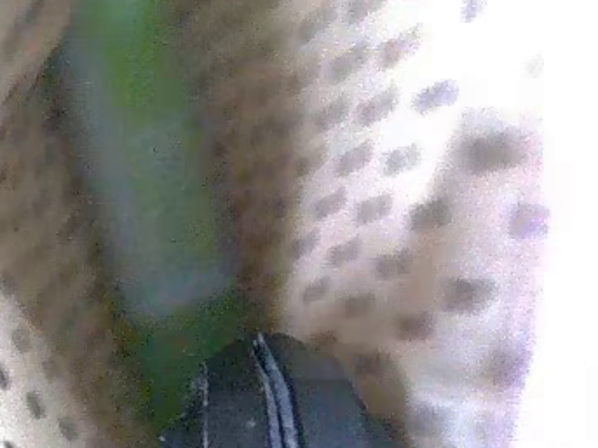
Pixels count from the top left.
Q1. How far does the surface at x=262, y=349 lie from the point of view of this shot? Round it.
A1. Judging by eye, the surface at x=262, y=349 is 8 centimeters from the camera.

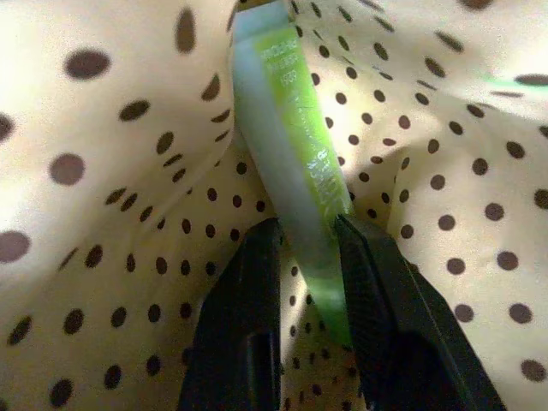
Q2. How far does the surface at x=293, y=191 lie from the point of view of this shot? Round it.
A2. Judging by eye, the surface at x=293, y=191 is 10 centimeters from the camera.

